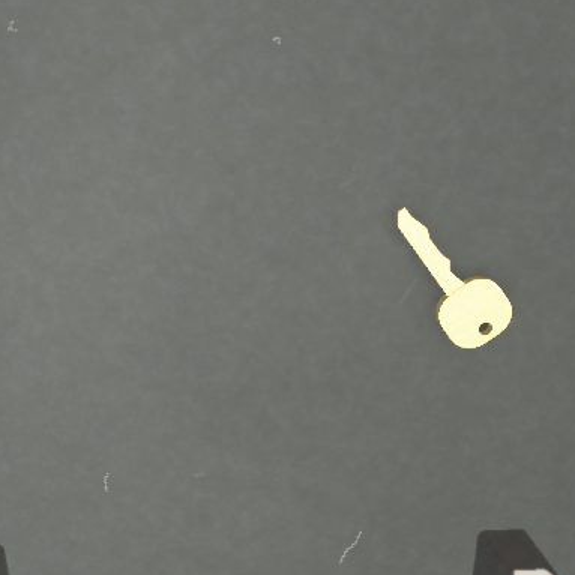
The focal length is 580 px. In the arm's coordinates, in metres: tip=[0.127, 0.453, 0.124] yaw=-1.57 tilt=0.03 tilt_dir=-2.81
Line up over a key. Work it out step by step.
Key: pixel (458, 296)
Spot straight below the gripper: (233, 371)
Offset right in the picture ≈ 0.062 m
Offset up in the picture ≈ 0.022 m
Picture right, in the arm's axes = (cos(yaw), sin(yaw)) = (cos(-1.57), sin(-1.57)) = (0.001, -1.000)
Picture up, in the arm's axes = (-sin(yaw), cos(yaw)) = (1.000, 0.001)
Move = offset right · picture right + offset up · picture up = 0.062 · (0.001, -1.000) + 0.022 · (1.000, 0.001) = (0.022, -0.062) m
Goal = tip + move = (0.127, 0.453) + (0.022, -0.062) = (0.149, 0.391) m
Distance to move = √(0.022² + (-0.062)²) = 0.066 m
Lined up before moving (within 0.02 m)? 0.066 ≥ 0.02, so no
